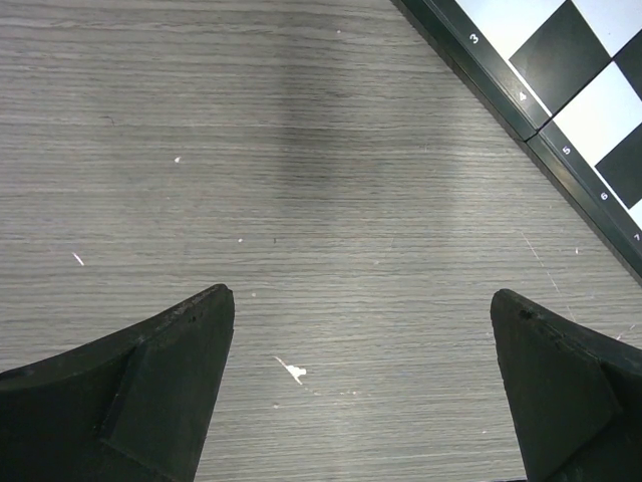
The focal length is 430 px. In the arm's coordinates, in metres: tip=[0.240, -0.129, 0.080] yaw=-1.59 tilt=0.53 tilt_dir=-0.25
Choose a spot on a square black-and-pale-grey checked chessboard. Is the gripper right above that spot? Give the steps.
Square black-and-pale-grey checked chessboard: at (632, 85)
Where the gripper would land: (343, 232)
Offset right in the image: about 0.122 m
Offset up in the image: about 0.069 m
Image right, in the arm's axes = (cos(yaw), sin(yaw)) = (cos(-1.59), sin(-1.59)) = (-0.019, -1.000)
Image up, in the arm's axes = (-sin(yaw), cos(yaw)) = (1.000, -0.019)
Move = offset right * image right + offset up * image up = 0.122 * (-0.019, -1.000) + 0.069 * (1.000, -0.019) = (0.067, -0.123) m
Goal = tip + move = (0.240, -0.129) + (0.067, -0.123) = (0.307, -0.252) m
Length of the move = sqrt(0.067^2 + (-0.123)^2) = 0.140 m
Lined up (within 0.02 m)? 0.140 >= 0.02, so no
